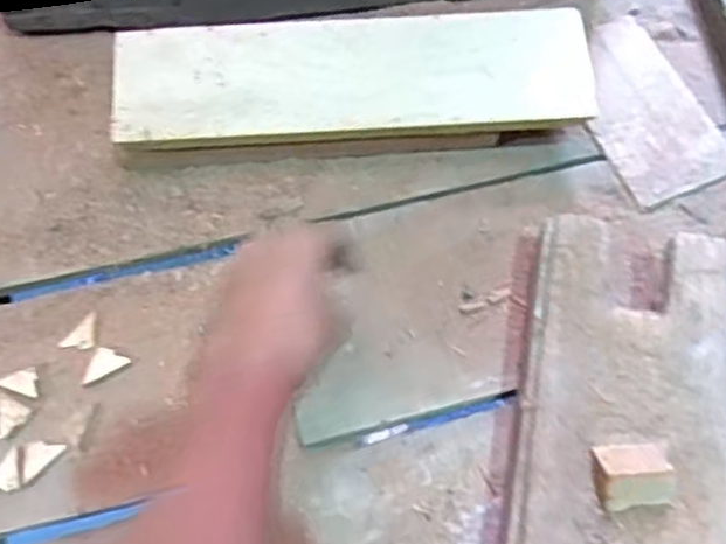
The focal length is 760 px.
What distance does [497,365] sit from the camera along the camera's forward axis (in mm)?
587

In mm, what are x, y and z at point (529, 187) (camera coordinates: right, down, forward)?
(146, -75, 669)

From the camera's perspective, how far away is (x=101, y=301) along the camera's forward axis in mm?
613

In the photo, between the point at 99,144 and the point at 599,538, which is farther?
the point at 99,144

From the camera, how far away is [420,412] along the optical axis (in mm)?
573

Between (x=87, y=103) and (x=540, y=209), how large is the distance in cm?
42.5

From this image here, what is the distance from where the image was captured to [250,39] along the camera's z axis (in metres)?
0.65

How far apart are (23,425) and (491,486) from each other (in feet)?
1.14

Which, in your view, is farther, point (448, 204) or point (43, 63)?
point (43, 63)

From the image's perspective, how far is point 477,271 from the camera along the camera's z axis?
0.63 meters

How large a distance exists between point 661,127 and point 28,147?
1.878 ft

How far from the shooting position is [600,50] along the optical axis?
73.1 cm

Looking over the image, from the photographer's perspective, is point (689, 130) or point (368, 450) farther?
point (689, 130)

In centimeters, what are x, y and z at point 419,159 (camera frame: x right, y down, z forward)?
(5.1, -10.3, 69.4)

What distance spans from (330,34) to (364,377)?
29.4cm

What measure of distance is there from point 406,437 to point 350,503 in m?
0.06

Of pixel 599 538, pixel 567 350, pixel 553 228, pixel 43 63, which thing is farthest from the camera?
pixel 43 63

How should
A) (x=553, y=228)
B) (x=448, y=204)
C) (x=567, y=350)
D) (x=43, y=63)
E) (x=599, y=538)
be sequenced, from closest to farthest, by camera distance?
(x=599, y=538)
(x=567, y=350)
(x=553, y=228)
(x=448, y=204)
(x=43, y=63)

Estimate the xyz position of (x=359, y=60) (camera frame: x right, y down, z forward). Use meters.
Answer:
(-0.003, -0.180, 0.644)

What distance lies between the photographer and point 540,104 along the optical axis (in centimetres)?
64.2

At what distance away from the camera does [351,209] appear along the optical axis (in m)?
0.65

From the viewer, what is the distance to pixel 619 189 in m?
0.66

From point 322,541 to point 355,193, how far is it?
28.8 centimetres
